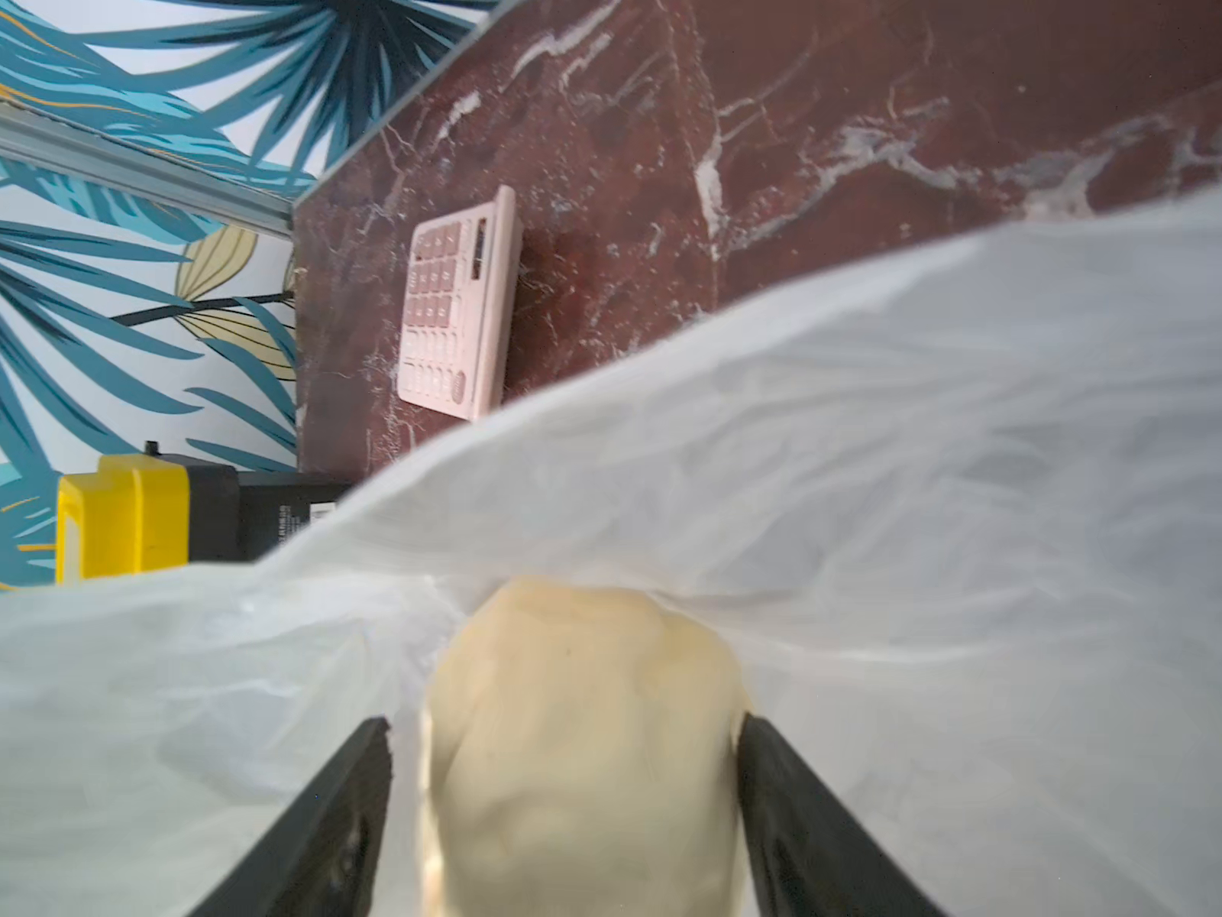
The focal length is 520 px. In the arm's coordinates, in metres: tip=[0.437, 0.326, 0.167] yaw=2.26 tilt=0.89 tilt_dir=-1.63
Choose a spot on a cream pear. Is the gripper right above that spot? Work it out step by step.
Cream pear: at (583, 763)
Going straight down, the gripper lands at: (562, 745)
Offset right in the picture ≈ 0.010 m
Offset up in the picture ≈ 0.002 m
Picture right, in the arm's axes = (cos(yaw), sin(yaw)) = (cos(2.26), sin(2.26)) = (-0.636, 0.772)
Picture up, in the arm's axes = (-sin(yaw), cos(yaw)) = (-0.772, -0.636)
Move = offset right × picture right + offset up × picture up = 0.010 × (-0.636, 0.772) + 0.002 × (-0.772, -0.636) = (-0.008, 0.006) m
New position = tip + move = (0.437, 0.326) + (-0.008, 0.006) = (0.429, 0.332) m
Length of the move = √((-0.008)² + 0.006²) = 0.010 m
Lined up (within 0.02 m)? 0.010 < 0.02, so yes
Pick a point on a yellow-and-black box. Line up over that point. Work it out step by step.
Yellow-and-black box: at (139, 515)
Going straight down, the gripper lands at: (562, 745)
Offset right in the picture ≈ -0.336 m
Offset up in the picture ≈ 0.033 m
Picture right, in the arm's axes = (cos(yaw), sin(yaw)) = (cos(2.26), sin(2.26)) = (-0.636, 0.772)
Picture up, in the arm's axes = (-sin(yaw), cos(yaw)) = (-0.772, -0.636)
Move = offset right × picture right + offset up × picture up = -0.336 × (-0.636, 0.772) + 0.033 × (-0.772, -0.636) = (0.188, -0.280) m
New position = tip + move = (0.437, 0.326) + (0.188, -0.280) = (0.625, 0.046) m
Length of the move = √(0.188² + (-0.280)²) = 0.337 m
Lined up before moving (within 0.02 m)? 0.337 ≥ 0.02, so no
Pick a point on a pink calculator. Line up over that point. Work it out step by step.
Pink calculator: at (460, 301)
Going straight down, the gripper lands at: (562, 745)
Offset right in the picture ≈ -0.186 m
Offset up in the picture ≈ 0.157 m
Picture right, in the arm's axes = (cos(yaw), sin(yaw)) = (cos(2.26), sin(2.26)) = (-0.636, 0.772)
Picture up, in the arm's axes = (-sin(yaw), cos(yaw)) = (-0.772, -0.636)
Move = offset right × picture right + offset up × picture up = -0.186 × (-0.636, 0.772) + 0.157 × (-0.772, -0.636) = (-0.003, -0.243) m
New position = tip + move = (0.437, 0.326) + (-0.003, -0.243) = (0.434, 0.083) m
Length of the move = √((-0.003)² + (-0.243)²) = 0.243 m
Lined up before moving (within 0.02 m)? 0.243 ≥ 0.02, so no
